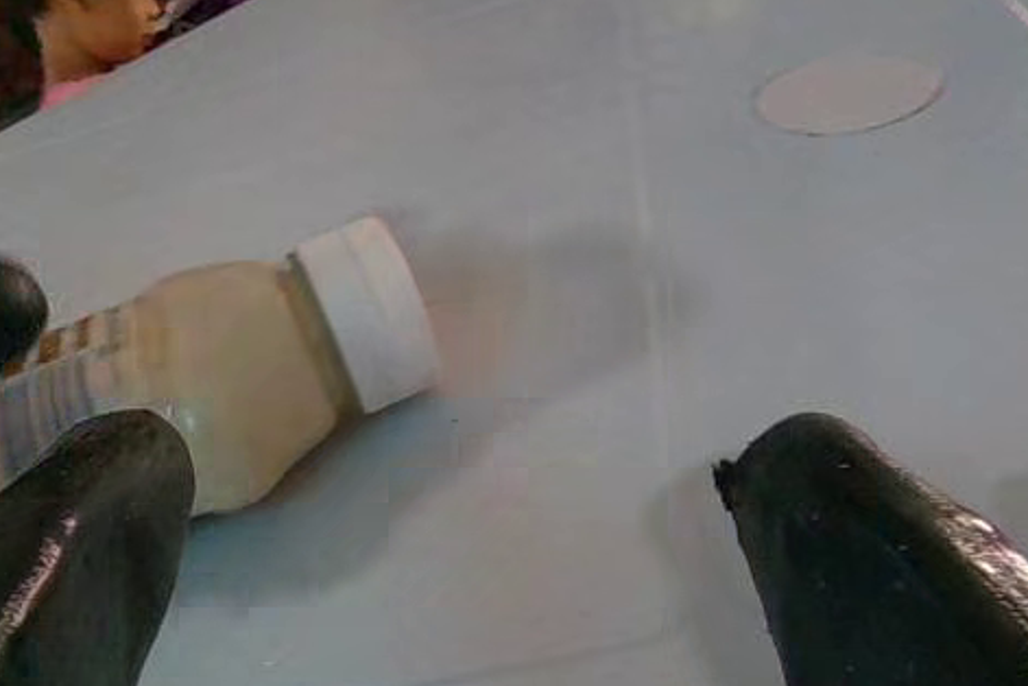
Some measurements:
[request] Hey, could you tell me where the bottle sits relative to the gripper camera? Give me x, y, z in millimetres, with the axes defined as x right, y down, z forward.
[reply] (-26, -14, 173)
